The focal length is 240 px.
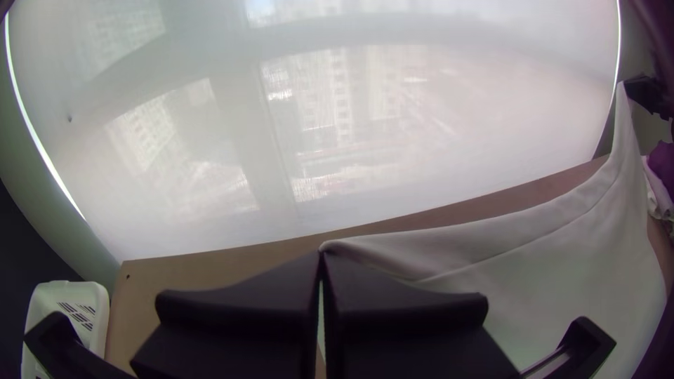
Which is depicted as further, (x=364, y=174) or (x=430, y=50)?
(x=364, y=174)

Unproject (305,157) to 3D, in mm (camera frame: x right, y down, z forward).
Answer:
(-26, -66, 437)

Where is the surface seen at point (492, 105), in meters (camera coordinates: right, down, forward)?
(0.374, -0.192, 0.402)

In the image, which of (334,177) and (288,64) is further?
(334,177)

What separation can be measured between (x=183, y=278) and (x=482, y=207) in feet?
1.114

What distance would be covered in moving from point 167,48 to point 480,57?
53.8 cm

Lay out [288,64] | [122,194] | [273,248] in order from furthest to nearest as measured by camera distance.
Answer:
[122,194] > [288,64] > [273,248]

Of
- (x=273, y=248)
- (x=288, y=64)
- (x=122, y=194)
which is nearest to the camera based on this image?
(x=273, y=248)

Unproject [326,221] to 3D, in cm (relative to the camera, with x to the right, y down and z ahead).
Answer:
(1.4, 6.3, 55.4)

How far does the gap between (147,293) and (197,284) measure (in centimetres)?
7.4

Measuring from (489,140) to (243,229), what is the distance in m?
0.617

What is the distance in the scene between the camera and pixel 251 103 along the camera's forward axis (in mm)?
353

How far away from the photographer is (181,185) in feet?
1.413

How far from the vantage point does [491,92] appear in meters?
0.382

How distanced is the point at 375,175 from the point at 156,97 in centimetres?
43.8

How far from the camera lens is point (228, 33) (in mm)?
270

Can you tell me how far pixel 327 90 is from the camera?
0.359 metres

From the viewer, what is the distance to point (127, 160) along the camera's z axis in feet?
1.205

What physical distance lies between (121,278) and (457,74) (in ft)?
2.055

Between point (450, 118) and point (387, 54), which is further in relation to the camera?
point (450, 118)

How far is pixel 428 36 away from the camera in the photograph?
0.998 feet

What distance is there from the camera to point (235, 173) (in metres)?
0.434

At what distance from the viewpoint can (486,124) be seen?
43.2 centimetres
